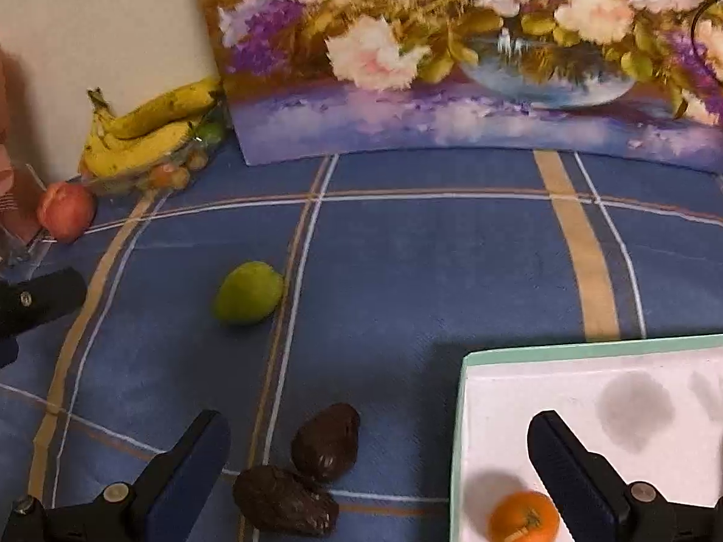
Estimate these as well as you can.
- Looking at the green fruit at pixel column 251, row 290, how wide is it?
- 40 mm
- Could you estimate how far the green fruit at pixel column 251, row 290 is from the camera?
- 232 mm
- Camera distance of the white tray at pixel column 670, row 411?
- 171 mm
